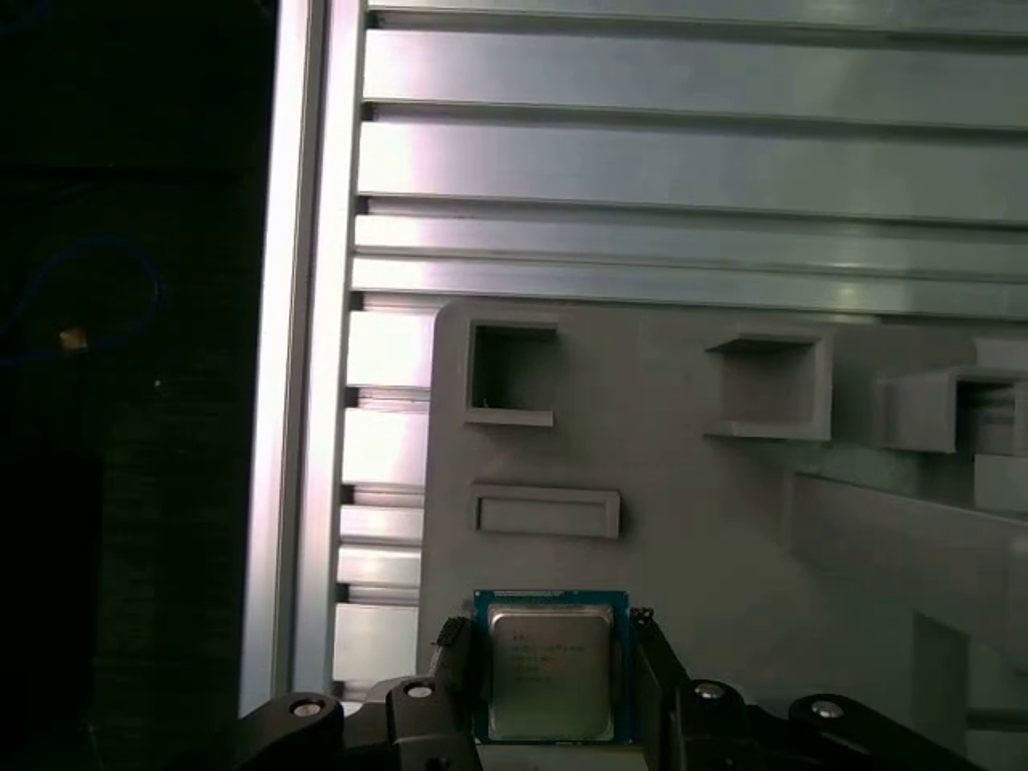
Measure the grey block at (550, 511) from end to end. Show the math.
Real size ~ 5.5 cm
Endpoints: (473, 507), (619, 515)
Size in pixels = sqrt((619 - 473)**2 + (515 - 507)**2) = 146 px
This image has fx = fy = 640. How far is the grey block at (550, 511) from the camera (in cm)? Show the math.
Distance from the camera = focal length * real size / size in pixels = 640 * 5.5 / 146 = 24.1 cm
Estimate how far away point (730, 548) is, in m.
0.250
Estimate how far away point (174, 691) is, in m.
1.088
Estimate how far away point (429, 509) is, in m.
0.251
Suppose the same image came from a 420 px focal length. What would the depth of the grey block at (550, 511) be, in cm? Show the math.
Distance from the camera = focal length * real size / size in pixels = 420 * 5.5 / 146 = 15.8 cm
